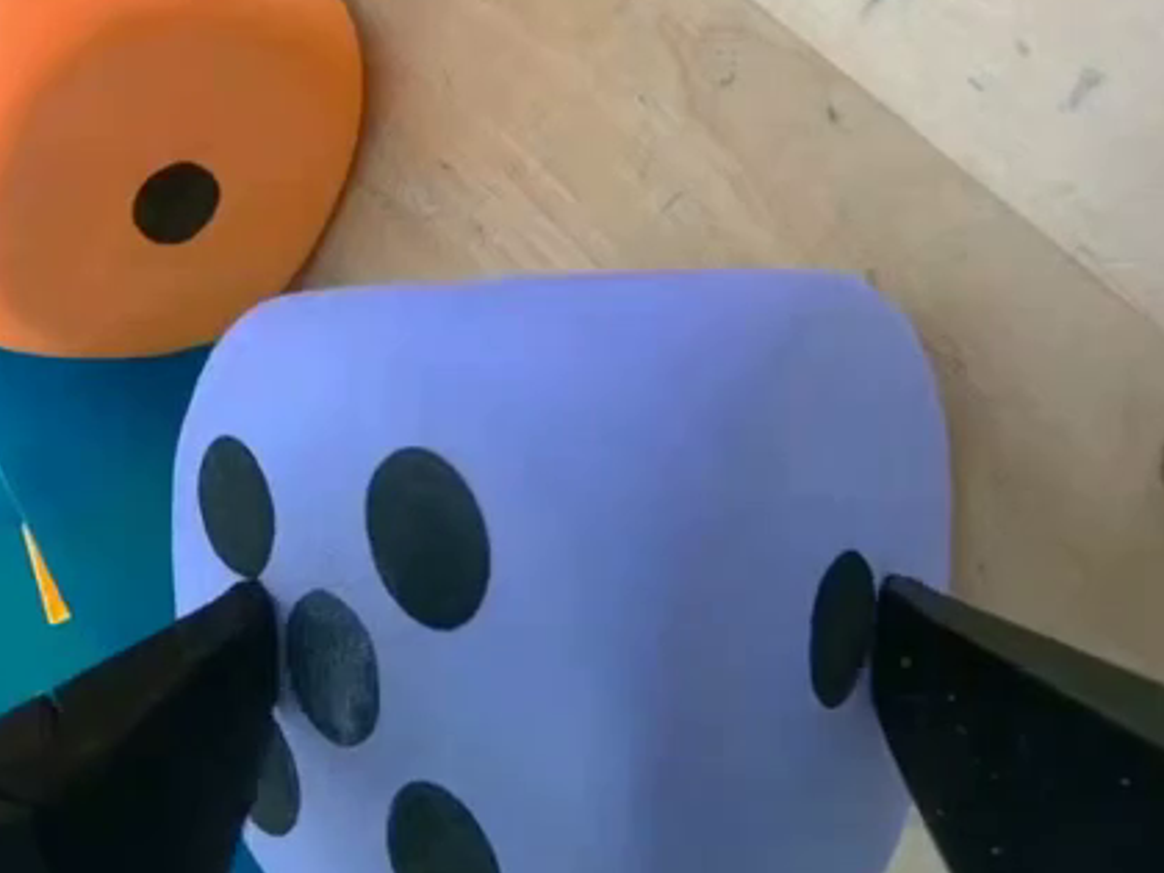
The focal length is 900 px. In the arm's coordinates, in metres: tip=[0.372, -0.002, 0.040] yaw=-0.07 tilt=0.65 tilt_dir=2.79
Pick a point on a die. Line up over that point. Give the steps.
Die: at (563, 597)
Going straight down, the gripper lands at: (570, 615)
Gap right in the picture ≈ 0.015 m
Gap up in the picture ≈ 0.013 m
Picture right, in the arm's axes = (cos(yaw), sin(yaw)) = (cos(-0.07), sin(-0.07)) = (0.998, -0.070)
Picture up, in the arm's axes = (-sin(yaw), cos(yaw)) = (0.070, 0.998)
Move = gap right · picture right + gap up · picture up = 0.015 · (0.998, -0.070) + 0.013 · (0.070, 0.998) = (0.016, 0.012) m
Target = tip + move = (0.372, -0.002) + (0.016, 0.012) = (0.388, 0.010) m
Distance to move = √(0.016² + 0.012²) = 0.02000 m
Already lined up (within 0.02 m)? 0.02000 ≥ 0.02, so no
